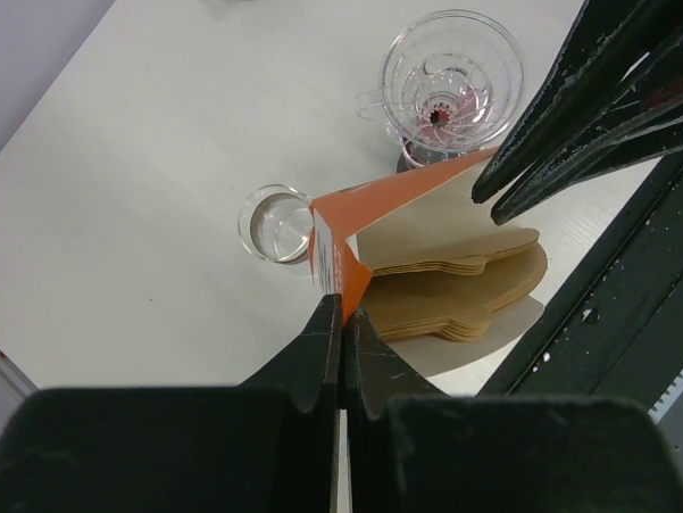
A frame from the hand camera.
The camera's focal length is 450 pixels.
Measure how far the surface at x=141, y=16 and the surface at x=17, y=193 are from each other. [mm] ~303 millimetres
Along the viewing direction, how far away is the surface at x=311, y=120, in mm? About 557 millimetres from the camera.
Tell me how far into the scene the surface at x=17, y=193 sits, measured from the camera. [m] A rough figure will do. Around 0.61 metres.
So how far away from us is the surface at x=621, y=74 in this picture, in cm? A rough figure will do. Its depth is about 11 centimetres.
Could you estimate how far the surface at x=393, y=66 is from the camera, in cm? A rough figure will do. Approximately 33 centimetres.
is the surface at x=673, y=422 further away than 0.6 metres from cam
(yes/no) no
